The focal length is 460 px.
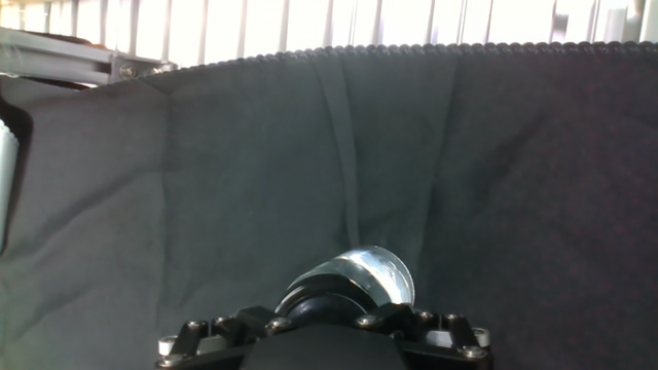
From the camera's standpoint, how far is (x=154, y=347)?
0.44 m

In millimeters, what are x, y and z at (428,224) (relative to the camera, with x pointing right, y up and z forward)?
(68, -31, 328)

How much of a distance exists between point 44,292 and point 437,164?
0.43 meters

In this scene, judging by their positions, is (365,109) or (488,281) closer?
(488,281)

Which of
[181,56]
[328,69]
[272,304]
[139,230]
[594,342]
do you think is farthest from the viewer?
[139,230]

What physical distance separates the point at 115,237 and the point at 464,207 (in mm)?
327

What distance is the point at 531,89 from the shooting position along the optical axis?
0.30 meters

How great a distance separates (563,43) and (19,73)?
365mm

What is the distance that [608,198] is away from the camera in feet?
0.93

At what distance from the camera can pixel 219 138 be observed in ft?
1.30

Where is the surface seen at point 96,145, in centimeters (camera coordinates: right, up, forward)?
(-22.7, 3.4, 44.9)

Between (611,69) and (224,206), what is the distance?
0.977ft

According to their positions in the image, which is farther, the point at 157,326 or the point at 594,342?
the point at 157,326

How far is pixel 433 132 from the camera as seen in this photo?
324 mm

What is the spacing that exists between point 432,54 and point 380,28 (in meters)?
0.04

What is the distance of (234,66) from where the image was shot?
38.5 centimetres

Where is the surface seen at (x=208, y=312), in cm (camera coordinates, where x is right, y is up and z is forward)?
(-10.9, -11.6, 40.9)

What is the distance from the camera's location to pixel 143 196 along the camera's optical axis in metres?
0.43

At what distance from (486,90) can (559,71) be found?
44 mm

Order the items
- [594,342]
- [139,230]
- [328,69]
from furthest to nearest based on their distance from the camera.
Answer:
[139,230]
[328,69]
[594,342]

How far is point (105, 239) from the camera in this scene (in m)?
0.45

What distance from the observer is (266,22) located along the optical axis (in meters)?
0.38

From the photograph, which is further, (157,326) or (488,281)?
(157,326)
